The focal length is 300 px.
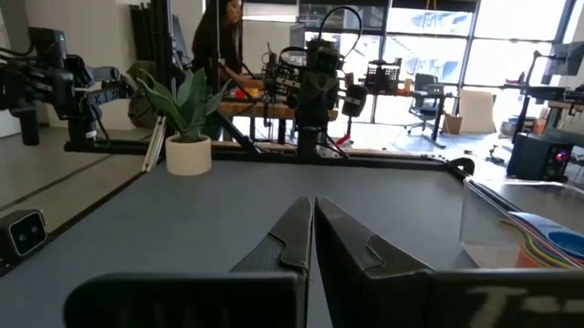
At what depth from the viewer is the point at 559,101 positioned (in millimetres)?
3027

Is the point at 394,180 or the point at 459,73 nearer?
the point at 394,180

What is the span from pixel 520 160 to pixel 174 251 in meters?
3.725

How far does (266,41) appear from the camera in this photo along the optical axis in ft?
11.491

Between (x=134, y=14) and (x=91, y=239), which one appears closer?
(x=91, y=239)

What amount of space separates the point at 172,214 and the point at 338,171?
14.92 inches

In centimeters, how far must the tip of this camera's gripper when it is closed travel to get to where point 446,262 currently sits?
35.1

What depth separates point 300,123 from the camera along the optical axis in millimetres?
732

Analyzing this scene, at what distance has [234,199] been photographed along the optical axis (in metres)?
0.524

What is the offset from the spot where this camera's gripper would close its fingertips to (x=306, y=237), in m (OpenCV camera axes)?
(-0.007, 0.000, -0.036)

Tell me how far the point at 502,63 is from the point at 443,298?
17.767 ft

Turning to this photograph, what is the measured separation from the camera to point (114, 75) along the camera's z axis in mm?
715

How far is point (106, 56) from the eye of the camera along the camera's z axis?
11.113ft

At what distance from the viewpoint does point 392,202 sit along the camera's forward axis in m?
0.545

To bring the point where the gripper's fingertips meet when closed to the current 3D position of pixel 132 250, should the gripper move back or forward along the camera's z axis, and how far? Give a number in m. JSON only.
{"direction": "forward", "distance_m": 0.268}

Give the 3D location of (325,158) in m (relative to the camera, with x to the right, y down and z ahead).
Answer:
(0.083, -0.014, 0.737)

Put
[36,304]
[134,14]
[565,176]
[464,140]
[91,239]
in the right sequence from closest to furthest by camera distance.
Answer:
[36,304], [91,239], [565,176], [134,14], [464,140]

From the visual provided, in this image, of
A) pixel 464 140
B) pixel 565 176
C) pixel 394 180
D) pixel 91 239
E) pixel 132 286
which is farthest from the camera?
pixel 464 140

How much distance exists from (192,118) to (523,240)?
553mm

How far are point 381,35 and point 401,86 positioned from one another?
92.3 cm

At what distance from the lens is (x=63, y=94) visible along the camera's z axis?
601mm

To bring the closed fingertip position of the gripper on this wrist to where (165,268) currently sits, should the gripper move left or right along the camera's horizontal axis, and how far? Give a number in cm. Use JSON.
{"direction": "left", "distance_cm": 16.0}

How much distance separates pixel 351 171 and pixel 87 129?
0.662 metres

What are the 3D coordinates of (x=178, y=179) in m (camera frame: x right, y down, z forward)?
(-0.229, 0.033, 0.597)

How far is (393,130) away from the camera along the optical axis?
4383 millimetres

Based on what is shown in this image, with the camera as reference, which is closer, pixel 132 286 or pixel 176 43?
pixel 132 286

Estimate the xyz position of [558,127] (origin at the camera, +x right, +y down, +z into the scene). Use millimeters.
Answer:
(2935, -403, 3218)
